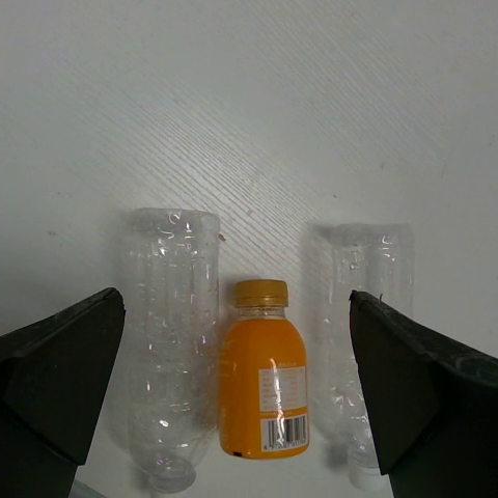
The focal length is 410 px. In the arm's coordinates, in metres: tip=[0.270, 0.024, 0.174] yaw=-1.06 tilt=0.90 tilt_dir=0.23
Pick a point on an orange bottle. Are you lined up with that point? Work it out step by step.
Orange bottle: at (263, 393)
Where the gripper would land, going straight down: (172, 269)
Offset right in the picture ≈ 0.047 m
Offset up in the picture ≈ -0.077 m
Picture right, in the arm's axes = (cos(yaw), sin(yaw)) = (cos(-1.06), sin(-1.06)) = (0.489, -0.872)
Picture up, in the arm's axes = (-sin(yaw), cos(yaw)) = (0.872, 0.489)
Move = offset right × picture right + offset up × picture up = 0.047 × (0.489, -0.872) + (-0.077) × (0.872, 0.489) = (-0.044, -0.079) m
Goal = tip + move = (0.270, 0.024) + (-0.044, -0.079) = (0.226, -0.055) m
Length of the move = √((-0.044)² + (-0.079)²) = 0.090 m
Lined up (within 0.02 m)? 0.090 ≥ 0.02, so no
